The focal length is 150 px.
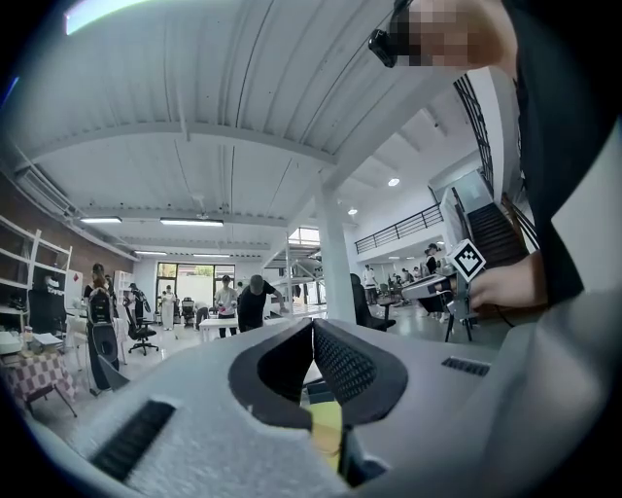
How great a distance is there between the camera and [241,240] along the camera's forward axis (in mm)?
4443

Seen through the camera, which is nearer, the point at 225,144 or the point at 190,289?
the point at 225,144

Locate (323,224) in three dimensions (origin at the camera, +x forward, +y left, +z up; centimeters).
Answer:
(187.2, -14.9, 28.9)

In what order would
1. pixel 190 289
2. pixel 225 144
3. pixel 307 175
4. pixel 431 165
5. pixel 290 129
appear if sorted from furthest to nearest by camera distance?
pixel 431 165 > pixel 190 289 > pixel 307 175 > pixel 290 129 > pixel 225 144

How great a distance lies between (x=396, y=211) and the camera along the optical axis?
699.4 centimetres

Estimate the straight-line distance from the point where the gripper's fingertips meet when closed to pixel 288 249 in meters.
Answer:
1.644

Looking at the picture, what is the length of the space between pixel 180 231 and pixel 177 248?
0.917m

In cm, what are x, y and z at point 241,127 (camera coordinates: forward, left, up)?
(122.4, 74.6, 126.6)

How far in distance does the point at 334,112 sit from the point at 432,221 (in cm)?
691.7

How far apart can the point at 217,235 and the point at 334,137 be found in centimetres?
391.7

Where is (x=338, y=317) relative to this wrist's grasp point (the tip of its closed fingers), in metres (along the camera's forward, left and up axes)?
(1.397, -0.290, -0.728)

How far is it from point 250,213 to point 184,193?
4.387 ft

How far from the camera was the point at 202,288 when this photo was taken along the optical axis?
172.34 inches

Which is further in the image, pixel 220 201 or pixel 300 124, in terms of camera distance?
pixel 220 201

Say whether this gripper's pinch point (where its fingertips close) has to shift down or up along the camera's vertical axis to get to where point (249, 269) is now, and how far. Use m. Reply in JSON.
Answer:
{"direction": "down", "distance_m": 0.769}

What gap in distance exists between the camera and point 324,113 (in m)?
1.195

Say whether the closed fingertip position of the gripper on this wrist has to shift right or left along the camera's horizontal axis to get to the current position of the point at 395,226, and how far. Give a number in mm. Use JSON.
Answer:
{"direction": "right", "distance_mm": 4312}

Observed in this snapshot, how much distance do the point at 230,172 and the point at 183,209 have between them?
156.4 centimetres

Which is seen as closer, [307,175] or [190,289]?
[307,175]

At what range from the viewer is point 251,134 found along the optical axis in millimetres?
1248

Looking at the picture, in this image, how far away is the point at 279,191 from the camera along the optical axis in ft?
7.831

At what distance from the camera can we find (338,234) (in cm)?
182.9

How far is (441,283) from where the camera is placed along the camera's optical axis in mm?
237

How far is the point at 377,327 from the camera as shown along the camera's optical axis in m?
1.607

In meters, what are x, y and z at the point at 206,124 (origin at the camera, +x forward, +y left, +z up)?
(1.033, 1.060, 1.229)

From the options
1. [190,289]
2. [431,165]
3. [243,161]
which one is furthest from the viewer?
[431,165]

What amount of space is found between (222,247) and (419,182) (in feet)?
29.749
